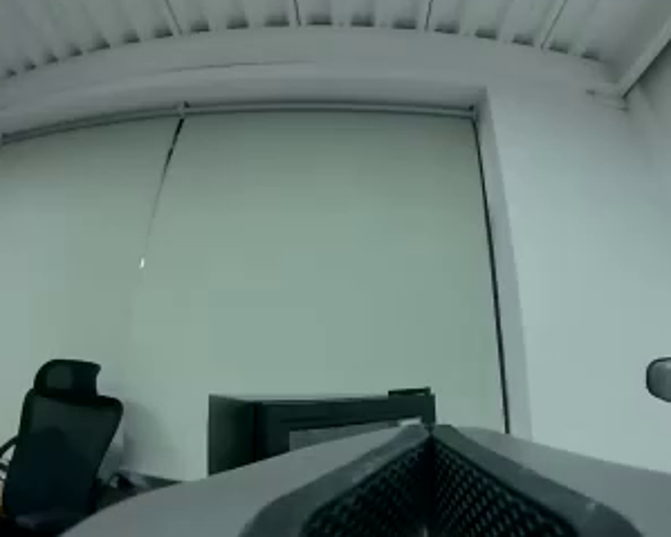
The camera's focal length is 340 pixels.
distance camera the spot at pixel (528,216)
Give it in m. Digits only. 1.32
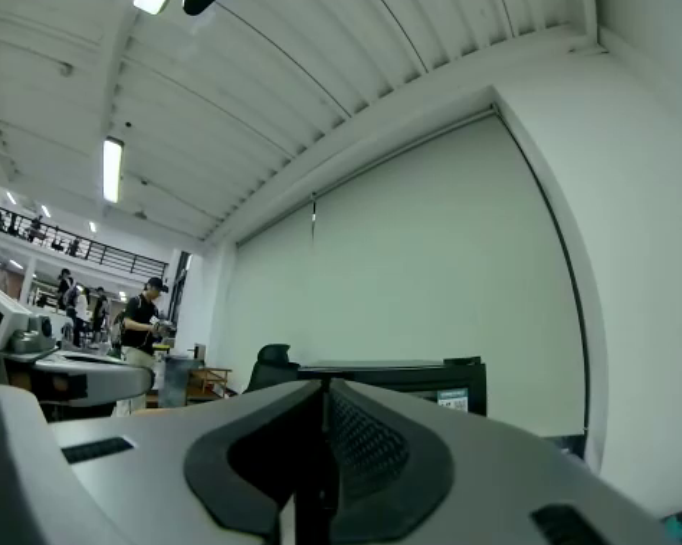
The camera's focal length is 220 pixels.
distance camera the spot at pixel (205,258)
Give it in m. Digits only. 3.64
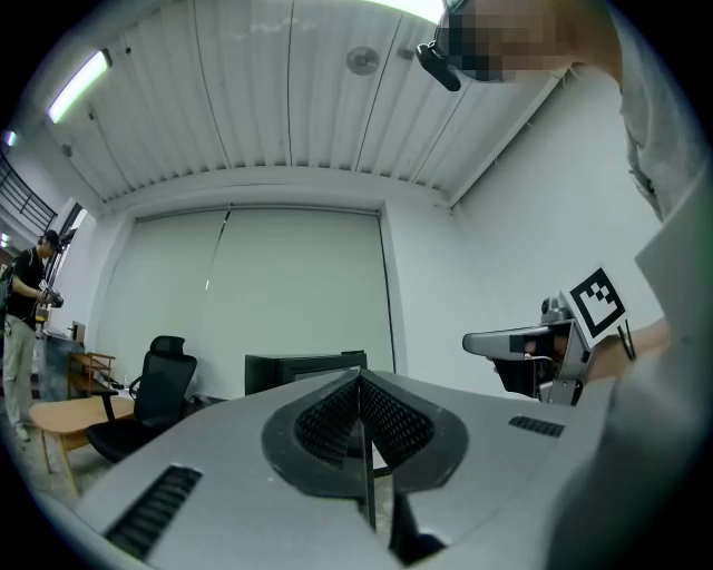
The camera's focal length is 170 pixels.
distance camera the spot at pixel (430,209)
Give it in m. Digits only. 1.88
